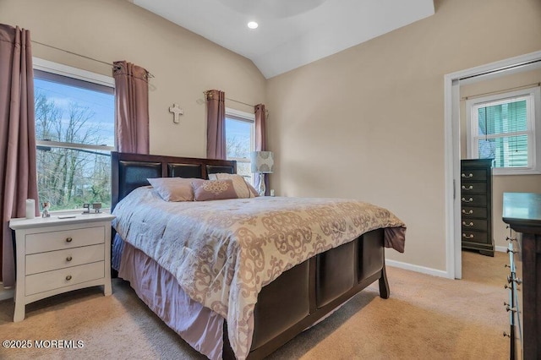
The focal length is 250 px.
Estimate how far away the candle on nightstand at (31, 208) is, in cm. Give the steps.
Endpoints: (30, 198), (30, 218)
Physical size ≈ 17.3 cm
Size in pixels = 218 - 198 = 20 px
Depth = focal length · physical size / size in pixels = 250 · 17.3 / 20 = 216.2 cm
